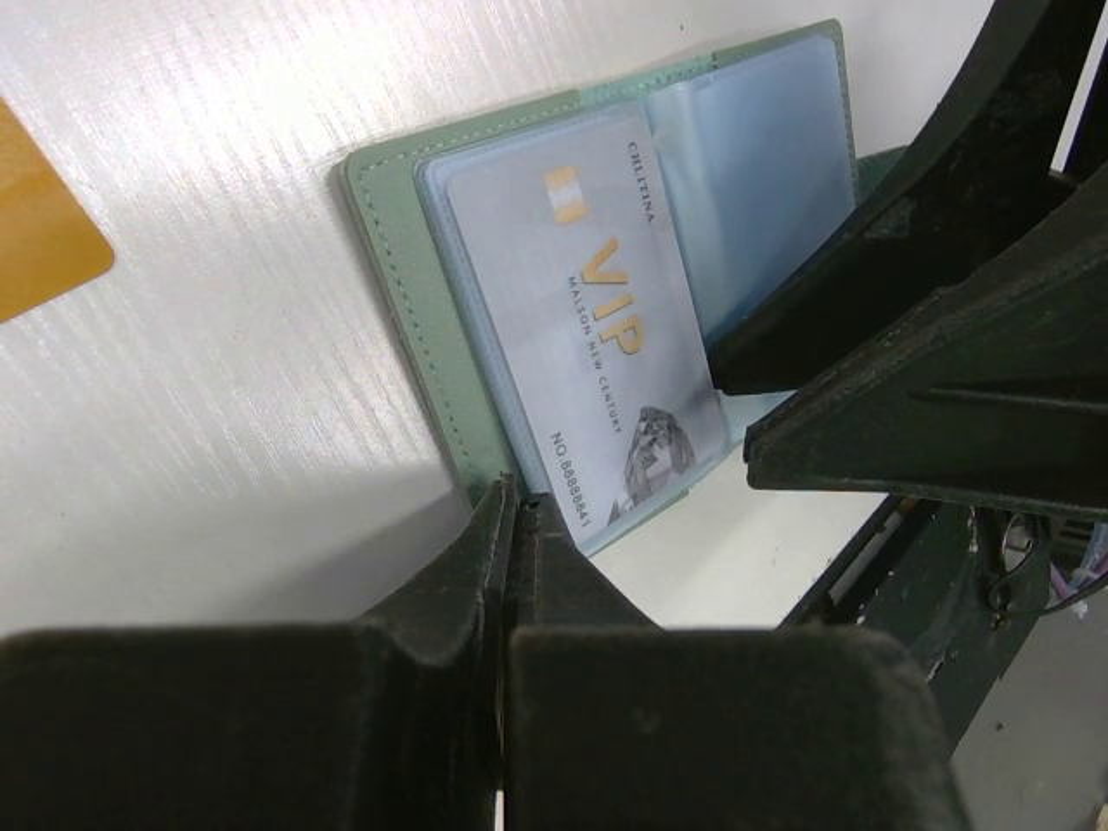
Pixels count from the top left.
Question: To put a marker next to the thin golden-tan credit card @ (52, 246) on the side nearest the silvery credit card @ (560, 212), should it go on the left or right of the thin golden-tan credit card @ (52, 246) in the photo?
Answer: Right.

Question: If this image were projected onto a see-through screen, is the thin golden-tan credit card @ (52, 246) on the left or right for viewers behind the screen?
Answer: Right.

